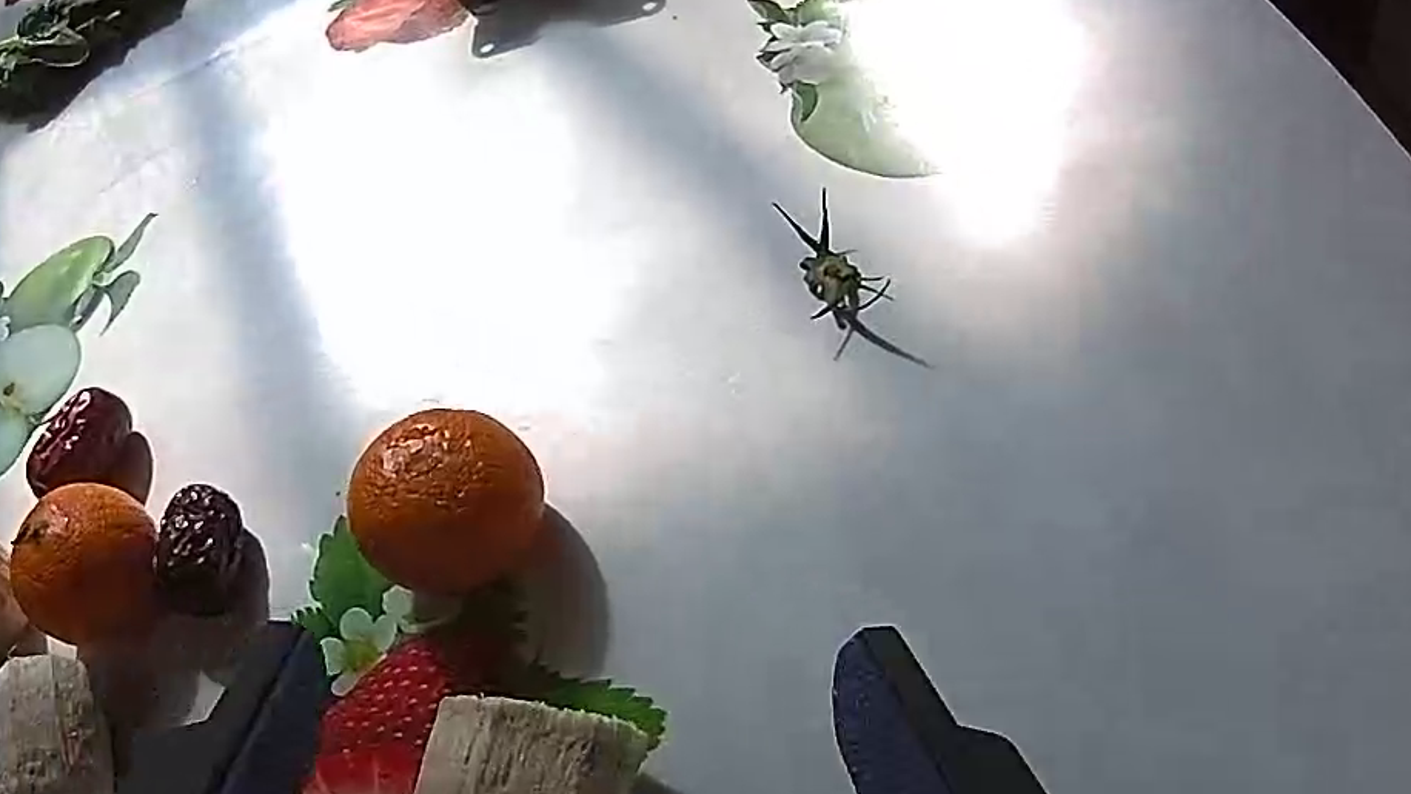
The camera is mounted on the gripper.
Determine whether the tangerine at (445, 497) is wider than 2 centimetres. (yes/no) yes
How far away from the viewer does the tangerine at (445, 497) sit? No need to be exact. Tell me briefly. The tangerine at (445, 497) is at a depth of 15 centimetres.
